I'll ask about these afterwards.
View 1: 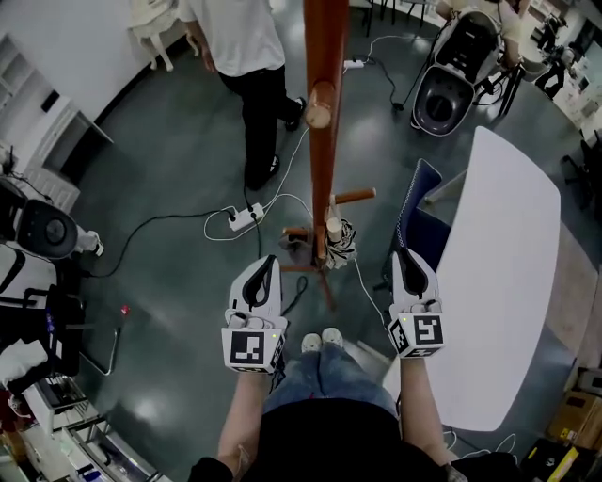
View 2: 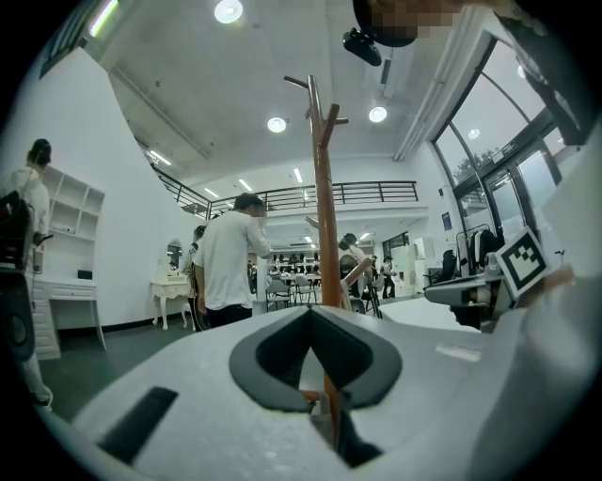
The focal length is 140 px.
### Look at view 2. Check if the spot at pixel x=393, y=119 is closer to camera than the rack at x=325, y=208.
no

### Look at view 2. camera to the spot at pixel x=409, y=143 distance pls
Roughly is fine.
3.5 m

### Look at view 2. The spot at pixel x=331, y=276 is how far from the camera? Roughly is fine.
0.2 m

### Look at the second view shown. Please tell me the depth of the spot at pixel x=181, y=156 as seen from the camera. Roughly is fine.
4.5 m

